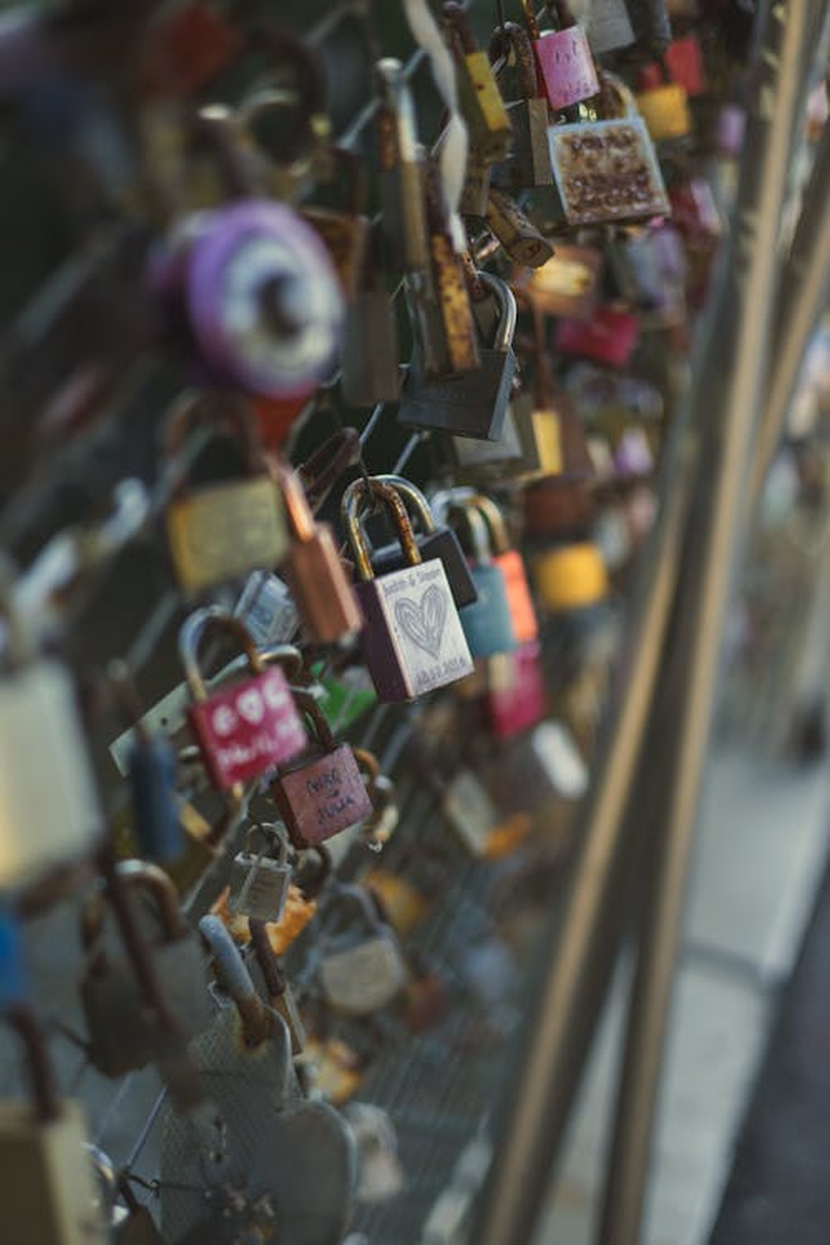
Which is the far one, the purple padlock @ x=253, y=297 or the blue padlock @ x=487, y=583? Answer in a sentence.
Answer: Out of the purple padlock @ x=253, y=297 and the blue padlock @ x=487, y=583, the one further from the camera is the blue padlock.
Looking at this picture, how long is the pink padlock @ x=239, y=706 (cm)? Answer in a sentence.
Answer: The overall length of the pink padlock @ x=239, y=706 works out to 5 cm.
Give me a length estimate for the blue padlock @ x=487, y=583. I need it in cm. Answer in a sentence.
Answer: The physical length of the blue padlock @ x=487, y=583 comes to roughly 6 cm.
How long is the brass padlock @ x=221, y=507 physically (cm)? Answer in a sentence.
Answer: A ruler laid along the brass padlock @ x=221, y=507 would read about 5 cm.
Verify: width of the purple padlock @ x=253, y=297 > 2.4 cm? True or false?
Answer: true
Judging by the image, how wide do you think the silver padlock @ x=359, y=955 is (cm)? Answer in a sentence.
Answer: Side to side, the width of the silver padlock @ x=359, y=955 is about 3 cm.
